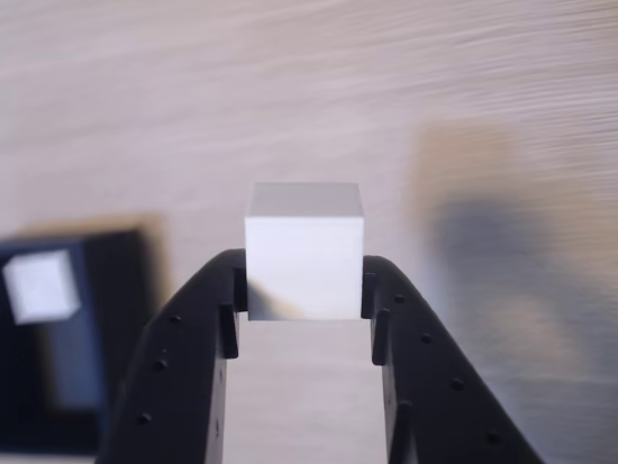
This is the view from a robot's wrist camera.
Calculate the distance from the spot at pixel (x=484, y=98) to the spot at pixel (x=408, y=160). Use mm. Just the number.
49
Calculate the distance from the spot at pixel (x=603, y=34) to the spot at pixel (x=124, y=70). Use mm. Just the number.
271
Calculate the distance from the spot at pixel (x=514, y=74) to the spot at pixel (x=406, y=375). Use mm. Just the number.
187
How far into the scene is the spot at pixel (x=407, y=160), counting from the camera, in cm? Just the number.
21.3
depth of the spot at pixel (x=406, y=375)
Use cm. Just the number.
7.6
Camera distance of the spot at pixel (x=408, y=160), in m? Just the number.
0.213
